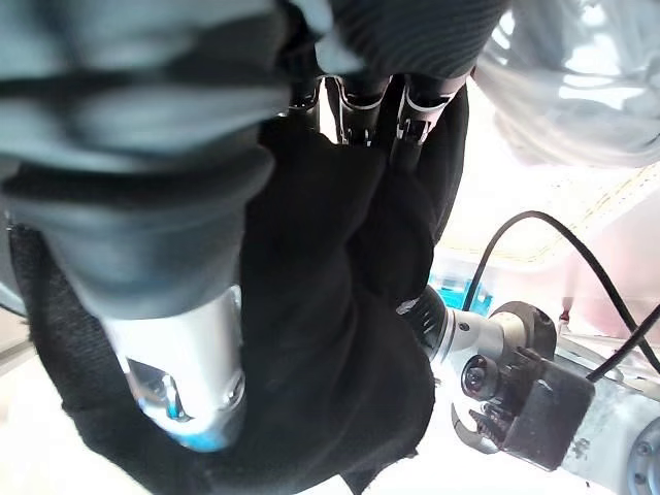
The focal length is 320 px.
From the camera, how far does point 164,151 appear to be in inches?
1.98

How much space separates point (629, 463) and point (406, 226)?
0.620 feet

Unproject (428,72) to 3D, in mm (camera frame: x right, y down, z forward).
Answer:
(28, -46, 79)

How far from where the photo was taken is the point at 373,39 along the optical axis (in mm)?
68

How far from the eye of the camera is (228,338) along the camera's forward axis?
7.9 cm

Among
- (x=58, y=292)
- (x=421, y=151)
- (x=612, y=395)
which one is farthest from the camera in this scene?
(x=612, y=395)

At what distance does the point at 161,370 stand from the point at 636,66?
298mm

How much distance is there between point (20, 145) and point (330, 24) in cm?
5.7

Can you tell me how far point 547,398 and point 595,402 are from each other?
0.127ft

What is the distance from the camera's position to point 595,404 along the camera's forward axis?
0.188 meters

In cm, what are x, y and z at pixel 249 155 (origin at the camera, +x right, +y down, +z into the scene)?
(-1.2, -2.0, 5.9)

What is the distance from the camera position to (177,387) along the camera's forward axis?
0.077 m

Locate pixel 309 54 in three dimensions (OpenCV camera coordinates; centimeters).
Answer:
(-0.1, -4.5, 7.1)

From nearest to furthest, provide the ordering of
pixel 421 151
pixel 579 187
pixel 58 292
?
pixel 58 292 → pixel 421 151 → pixel 579 187

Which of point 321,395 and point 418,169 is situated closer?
point 321,395

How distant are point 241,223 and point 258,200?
0.026m

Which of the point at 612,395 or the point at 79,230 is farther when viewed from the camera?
the point at 612,395

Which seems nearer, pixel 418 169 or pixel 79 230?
pixel 79 230

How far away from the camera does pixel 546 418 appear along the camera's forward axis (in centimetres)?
17.7

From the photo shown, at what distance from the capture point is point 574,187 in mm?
370

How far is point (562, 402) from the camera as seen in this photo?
175 millimetres

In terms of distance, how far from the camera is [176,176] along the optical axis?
52 mm

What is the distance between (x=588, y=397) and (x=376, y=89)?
0.191 meters
